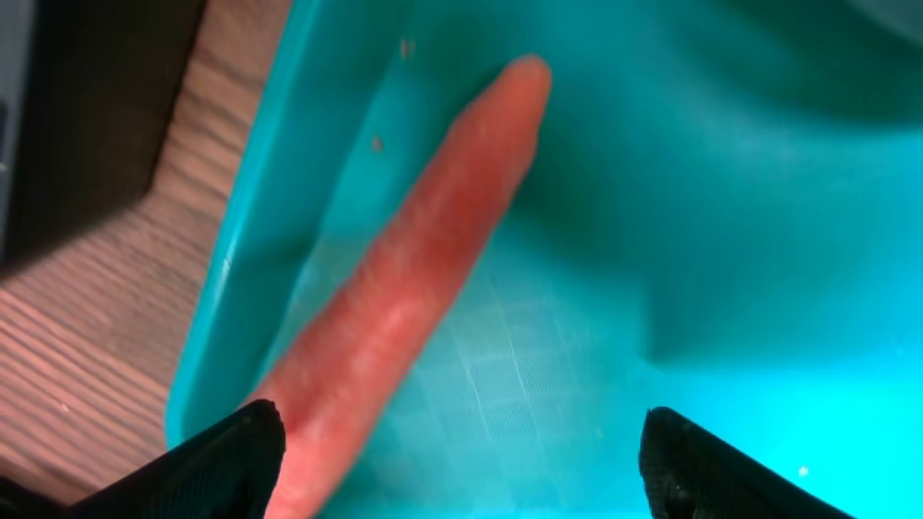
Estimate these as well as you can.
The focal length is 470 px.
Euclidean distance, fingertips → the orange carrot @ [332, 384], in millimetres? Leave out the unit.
36
